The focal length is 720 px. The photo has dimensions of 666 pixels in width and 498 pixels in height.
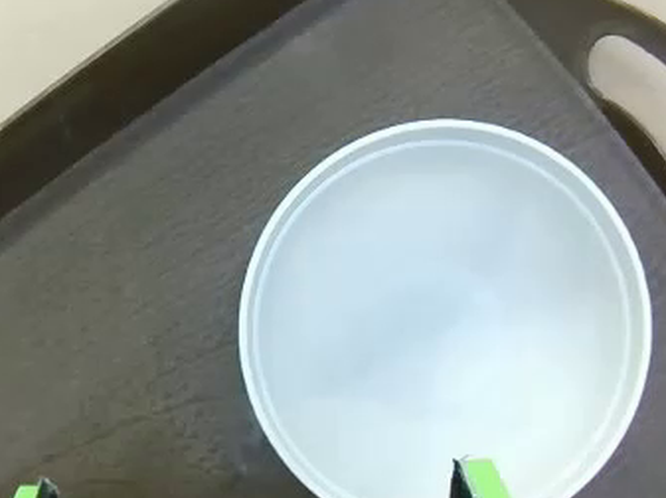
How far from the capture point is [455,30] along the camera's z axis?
0.862 feet

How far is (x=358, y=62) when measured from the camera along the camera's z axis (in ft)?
0.856

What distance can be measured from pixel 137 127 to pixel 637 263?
7.03 inches

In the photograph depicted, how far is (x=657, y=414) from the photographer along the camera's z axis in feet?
0.769

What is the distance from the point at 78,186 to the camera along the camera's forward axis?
0.829 ft

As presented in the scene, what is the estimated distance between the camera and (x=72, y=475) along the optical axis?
23.2 cm

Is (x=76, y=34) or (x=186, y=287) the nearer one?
(x=186, y=287)

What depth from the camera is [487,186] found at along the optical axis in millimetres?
211

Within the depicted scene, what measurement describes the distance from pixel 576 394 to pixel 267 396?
0.091 m

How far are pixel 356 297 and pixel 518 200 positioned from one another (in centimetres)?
6.0

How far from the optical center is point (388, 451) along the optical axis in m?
0.218

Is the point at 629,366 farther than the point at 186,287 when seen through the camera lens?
No

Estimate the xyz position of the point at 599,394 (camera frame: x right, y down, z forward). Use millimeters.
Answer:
(77, 41, 193)

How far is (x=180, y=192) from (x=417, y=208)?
0.285ft

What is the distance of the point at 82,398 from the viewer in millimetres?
237

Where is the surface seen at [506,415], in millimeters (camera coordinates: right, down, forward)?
(56, 52, 220)

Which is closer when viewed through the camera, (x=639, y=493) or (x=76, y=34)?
(x=639, y=493)
